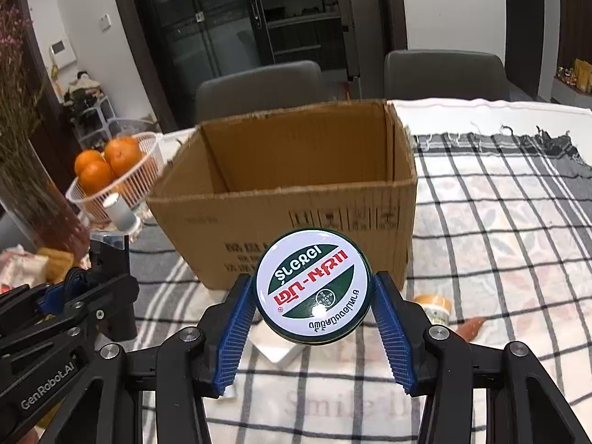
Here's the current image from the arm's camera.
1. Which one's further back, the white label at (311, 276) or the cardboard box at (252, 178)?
The cardboard box is the farther one.
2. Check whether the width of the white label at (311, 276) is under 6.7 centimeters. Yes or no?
Yes
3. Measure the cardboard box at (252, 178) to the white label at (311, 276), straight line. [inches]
They're about 12 inches apart.
